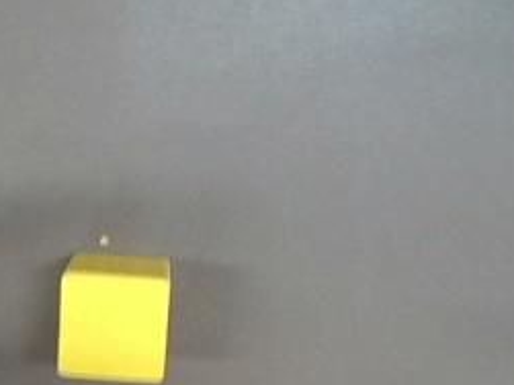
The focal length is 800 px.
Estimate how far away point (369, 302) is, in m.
0.402
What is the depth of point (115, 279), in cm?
34.9
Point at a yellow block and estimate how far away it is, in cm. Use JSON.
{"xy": [113, 293], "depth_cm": 35.0}
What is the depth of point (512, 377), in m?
0.407
